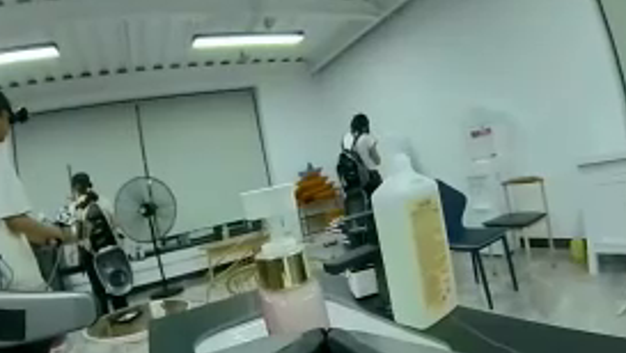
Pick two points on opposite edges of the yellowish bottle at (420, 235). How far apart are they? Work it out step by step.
Actual size ≈ 10.9 cm
Edge pixels: (378, 244), (446, 231)
Apparent size = √((446 − 378)² + (244 − 231)²) = 69 px
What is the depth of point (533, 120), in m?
2.729
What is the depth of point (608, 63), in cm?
213.3
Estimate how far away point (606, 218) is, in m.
1.841
